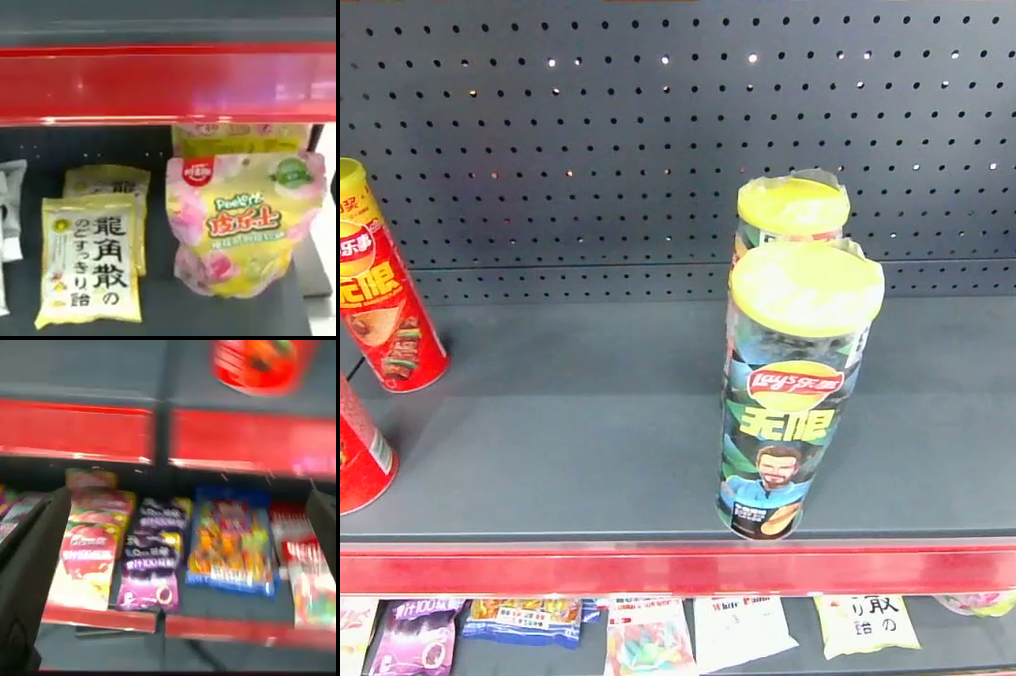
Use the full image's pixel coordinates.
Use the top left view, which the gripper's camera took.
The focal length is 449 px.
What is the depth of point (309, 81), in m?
0.22
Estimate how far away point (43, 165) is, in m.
0.71
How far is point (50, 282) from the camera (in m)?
0.57
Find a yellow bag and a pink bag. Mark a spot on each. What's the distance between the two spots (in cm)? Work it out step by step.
Yellow bag: at (87, 260), depth ≈ 58.4 cm
Pink bag: at (244, 219), depth ≈ 48.8 cm
Offset in the image plane ≈ 18.8 cm
Depth offset = 58.4 - 48.8 = 9.6 cm
Straight-line distance = √(offset in the image plane² + depth offset²) = √(18.8² + 9.6²) = 21.1 cm
